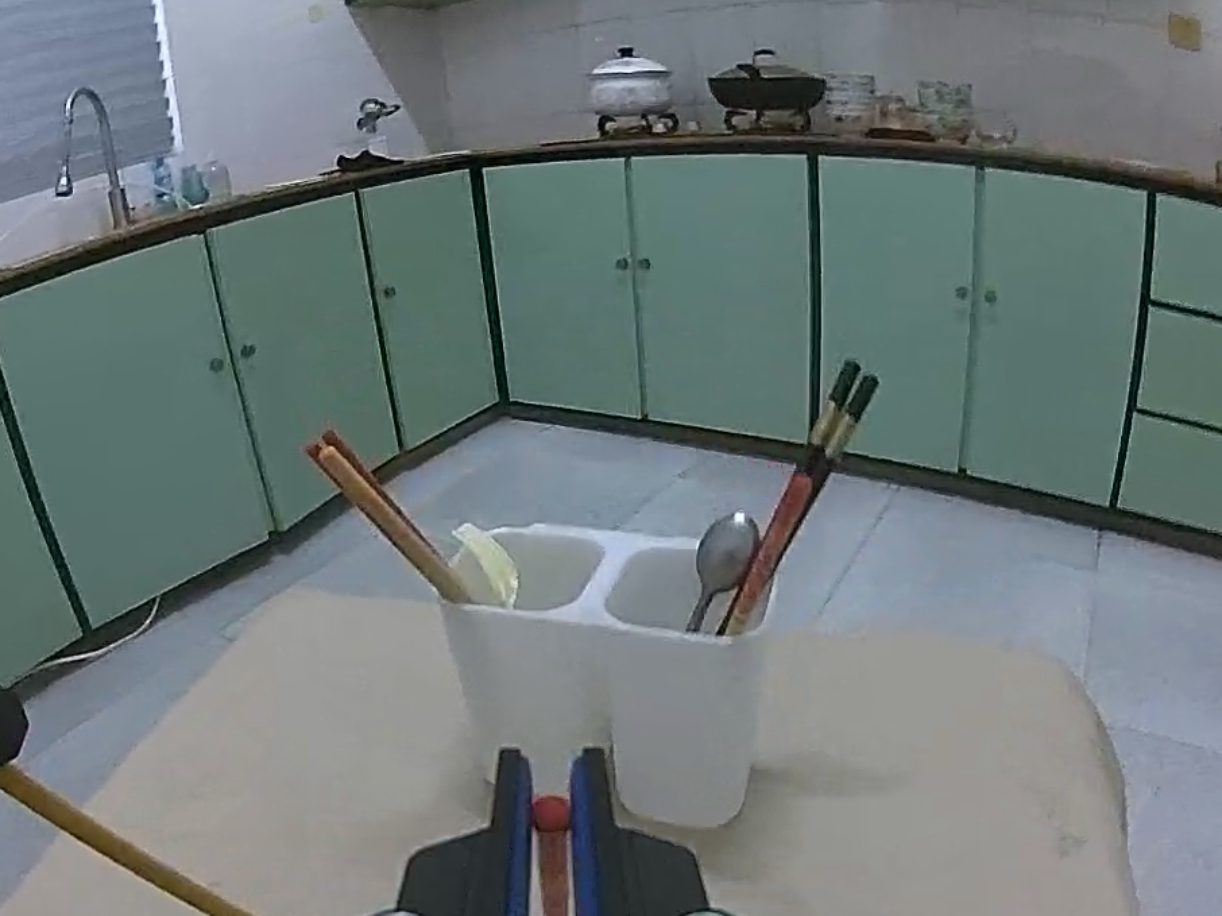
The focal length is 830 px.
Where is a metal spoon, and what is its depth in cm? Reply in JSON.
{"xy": [720, 540], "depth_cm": 38.2}
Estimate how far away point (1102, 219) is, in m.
1.228
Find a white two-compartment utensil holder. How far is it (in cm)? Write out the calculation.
Position in the image: (594, 656)
Opposite edges: (452, 654), (760, 690)
Span in the image = √((760 - 452)² + (690 - 654)²) = 310 px
Real span ≈ 14.2 cm
Depth = focal length × real span / span in the image = 830 × 14.2 / 310 = 38.0 cm
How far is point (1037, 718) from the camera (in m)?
0.418
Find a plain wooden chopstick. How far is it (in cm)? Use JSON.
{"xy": [391, 522], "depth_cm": 33.4}
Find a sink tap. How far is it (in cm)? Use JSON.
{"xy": [91, 96], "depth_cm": 144.8}
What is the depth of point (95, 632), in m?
1.506
